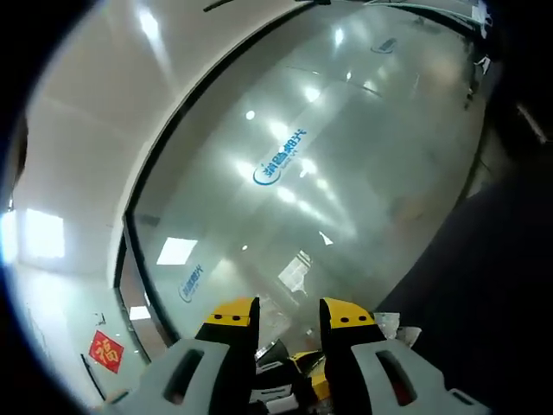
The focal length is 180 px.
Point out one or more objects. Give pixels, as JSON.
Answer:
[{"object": "frosted glass wall", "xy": [346, 190]}]

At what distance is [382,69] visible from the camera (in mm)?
503

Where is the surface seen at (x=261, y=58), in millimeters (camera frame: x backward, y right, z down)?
(-801, -141, -912)

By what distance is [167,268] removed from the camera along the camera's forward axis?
2.531ft

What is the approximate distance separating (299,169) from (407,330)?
0.52 metres

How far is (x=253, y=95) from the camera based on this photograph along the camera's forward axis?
0.73 meters

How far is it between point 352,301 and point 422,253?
0.23 meters

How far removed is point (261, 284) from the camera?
55.5 centimetres

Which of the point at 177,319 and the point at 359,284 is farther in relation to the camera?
the point at 177,319

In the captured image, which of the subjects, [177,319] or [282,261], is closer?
[282,261]

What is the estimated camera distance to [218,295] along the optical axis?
61.5cm

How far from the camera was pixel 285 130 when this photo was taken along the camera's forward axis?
2.035ft

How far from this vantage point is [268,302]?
1.758ft

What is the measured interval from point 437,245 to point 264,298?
1.702 feet

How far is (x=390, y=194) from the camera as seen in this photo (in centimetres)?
45.2

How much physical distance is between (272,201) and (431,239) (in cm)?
49.8

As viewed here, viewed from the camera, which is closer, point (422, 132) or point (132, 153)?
point (422, 132)

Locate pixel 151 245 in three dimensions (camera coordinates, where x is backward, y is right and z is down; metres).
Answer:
(-0.871, -0.798, 0.205)
